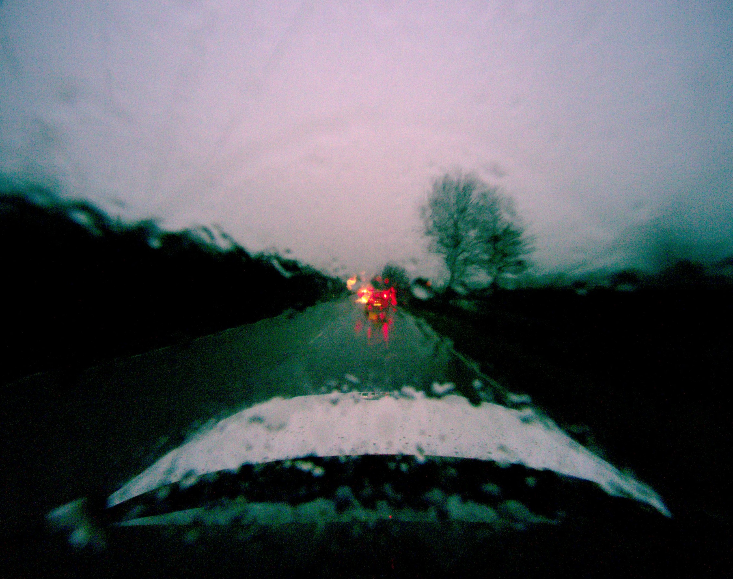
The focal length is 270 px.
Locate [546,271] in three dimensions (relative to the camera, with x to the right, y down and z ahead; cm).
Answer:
(658, -61, 1029)

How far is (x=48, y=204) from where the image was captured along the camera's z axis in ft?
30.8

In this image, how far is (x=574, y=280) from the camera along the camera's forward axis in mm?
10398

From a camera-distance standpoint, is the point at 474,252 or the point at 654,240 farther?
the point at 474,252

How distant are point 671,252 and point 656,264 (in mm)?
482

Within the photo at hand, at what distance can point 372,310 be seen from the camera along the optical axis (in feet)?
61.3

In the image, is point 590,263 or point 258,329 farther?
point 258,329

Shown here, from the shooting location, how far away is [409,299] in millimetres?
40568

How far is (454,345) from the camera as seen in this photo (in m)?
7.34

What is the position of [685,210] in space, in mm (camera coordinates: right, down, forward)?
(6421, -1563, 5610)

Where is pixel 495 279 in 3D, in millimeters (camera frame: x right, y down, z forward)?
(8153, -529, 18109)

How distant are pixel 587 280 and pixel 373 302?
11.8 m

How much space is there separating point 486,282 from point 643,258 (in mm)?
12271

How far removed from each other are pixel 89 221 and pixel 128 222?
137 centimetres

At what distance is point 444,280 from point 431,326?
1777 centimetres

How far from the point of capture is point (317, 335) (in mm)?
9258

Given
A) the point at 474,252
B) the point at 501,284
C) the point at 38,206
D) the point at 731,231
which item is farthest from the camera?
the point at 474,252

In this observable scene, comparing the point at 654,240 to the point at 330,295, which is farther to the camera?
the point at 330,295

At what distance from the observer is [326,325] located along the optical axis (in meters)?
11.8

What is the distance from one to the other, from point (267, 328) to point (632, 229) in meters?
11.7

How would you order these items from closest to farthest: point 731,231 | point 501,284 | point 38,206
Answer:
point 731,231 < point 38,206 < point 501,284

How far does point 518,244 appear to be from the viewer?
1610cm

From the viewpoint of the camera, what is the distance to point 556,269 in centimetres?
1026
